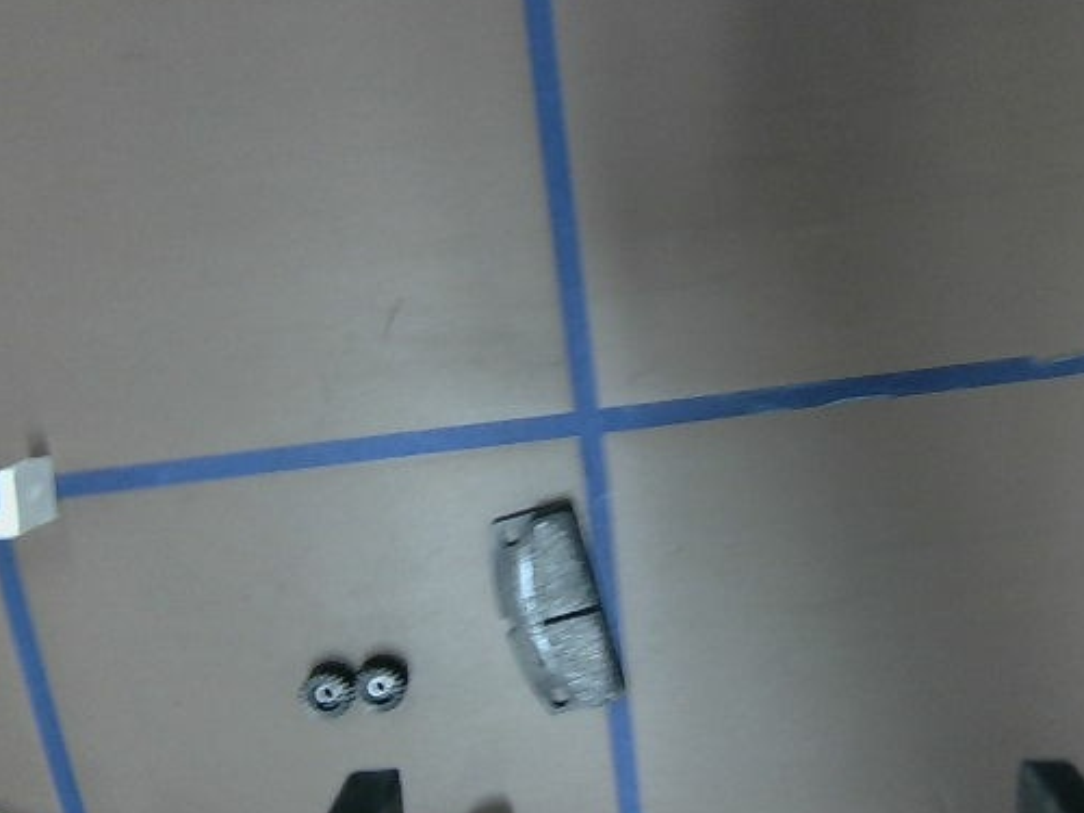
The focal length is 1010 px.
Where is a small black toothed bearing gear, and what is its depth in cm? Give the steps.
Location: (328, 690)
Edge pixels: (300, 689), (354, 689)
Size in the image = 354 - 300 = 54 px
Real size ≈ 2.2 cm
Distance from the camera = focal length · real size / size in the image = 1010 · 2.2 / 54 = 41.1 cm
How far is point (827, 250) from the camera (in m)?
0.39
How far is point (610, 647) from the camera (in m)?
0.42
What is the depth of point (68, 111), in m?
0.37
